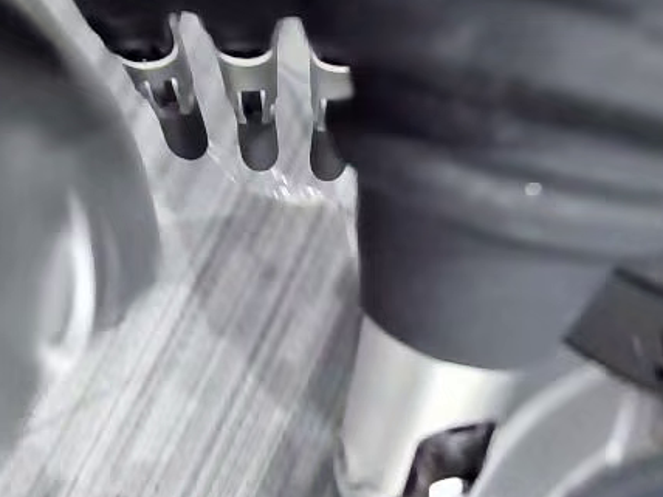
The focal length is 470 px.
> Give the depth of pixel <494, 189> relative to the camera. Tell me briefly.
Roughly 6.5 centimetres.
> Distance of pixel <530, 468> from the lens? Tell me briefly.
Looks like 37.6 centimetres.
> Who is nearer to the camera, pixel <426, 123> or pixel <279, 192>? Tell me briefly.
Pixel <426, 123>, I think.
> what is distance of pixel <544, 237> to the camera
Answer in a sentence.
Its depth is about 6.8 centimetres.
> What's the camera depth reading for pixel <395, 437>? Tell me briefly.
Somewhere near 14.1 centimetres.
> how far pixel <426, 123> from pixel <544, 237>
Tell me briefly.
approx 2.4 centimetres
> Give me the depth of pixel <470, 270>. Answer in a sentence.
It's about 7.6 centimetres away.
